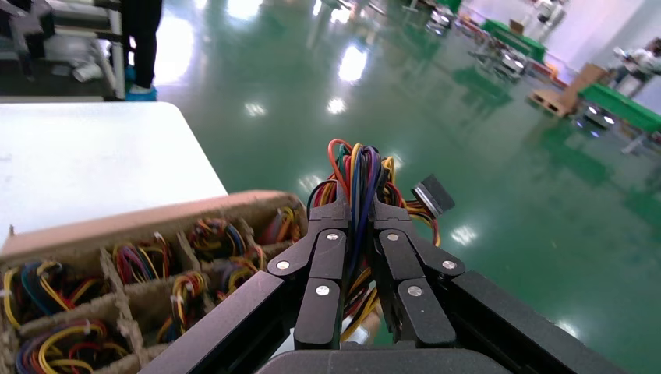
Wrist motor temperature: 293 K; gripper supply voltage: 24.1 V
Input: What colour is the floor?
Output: Green
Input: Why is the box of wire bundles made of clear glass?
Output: The box isn't glass; it looks like brown cardboard.
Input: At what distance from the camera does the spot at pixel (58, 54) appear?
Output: 1.52 metres
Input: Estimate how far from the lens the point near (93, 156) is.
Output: 0.85 metres
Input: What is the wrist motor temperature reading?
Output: The wrist motor temperature reads 293 K.
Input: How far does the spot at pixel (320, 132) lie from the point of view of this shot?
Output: 2.70 metres
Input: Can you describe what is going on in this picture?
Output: A black gripper is holding a bundle of multicoloured wires above a divided cardboard box with more wire bundles in its compartments. A table stands beside the box, and the large room behind has a shiny floor with people and equipment in the background.
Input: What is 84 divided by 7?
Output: 12
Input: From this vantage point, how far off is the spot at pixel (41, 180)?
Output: 0.76 metres
